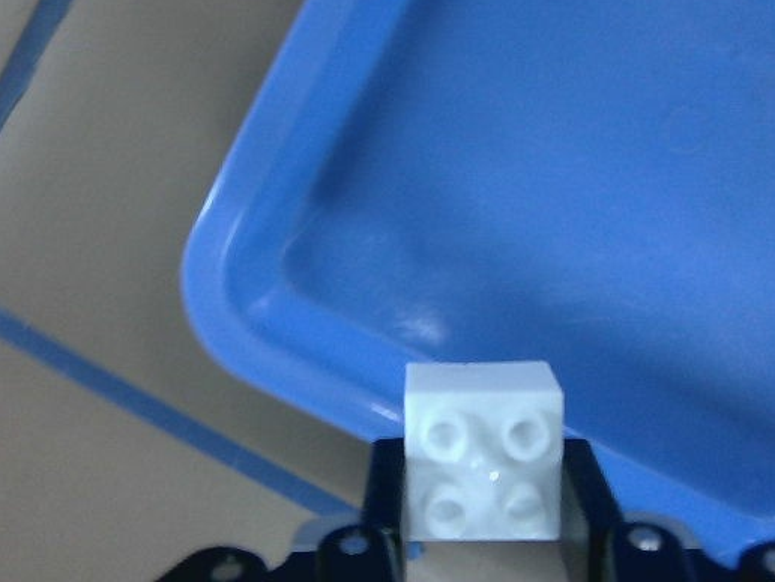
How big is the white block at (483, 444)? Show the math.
Actual size ~ 3.5 cm
Endpoints: (483, 364), (485, 539)
Size in the image = sqrt((485 - 483)**2 + (539 - 364)**2) = 175 px
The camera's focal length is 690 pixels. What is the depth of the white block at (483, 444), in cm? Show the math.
Depth = focal length * actual size / size in the image = 690 * 3.5 / 175 = 13.8 cm
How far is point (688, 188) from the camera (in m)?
0.24
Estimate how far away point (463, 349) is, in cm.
24.7
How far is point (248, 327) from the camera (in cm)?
24.0
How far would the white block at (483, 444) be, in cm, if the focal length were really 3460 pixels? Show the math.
Depth = focal length * actual size / size in the image = 3460 * 3.5 / 175 = 69.2 cm
